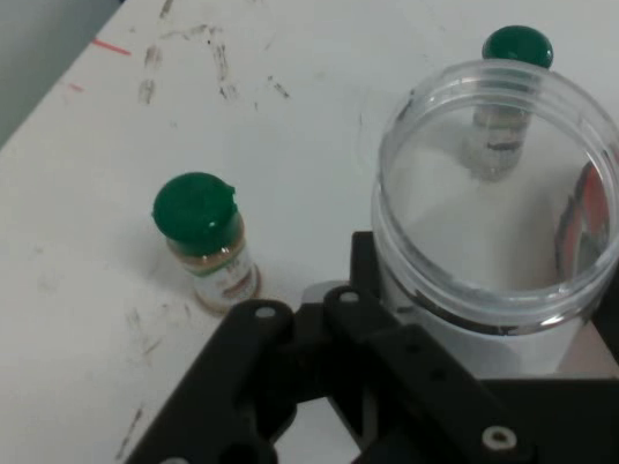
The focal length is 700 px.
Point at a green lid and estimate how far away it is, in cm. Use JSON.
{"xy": [196, 212], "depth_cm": 32.3}
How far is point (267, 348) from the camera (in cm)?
13.0
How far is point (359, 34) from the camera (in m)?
0.517
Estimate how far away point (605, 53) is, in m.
0.504
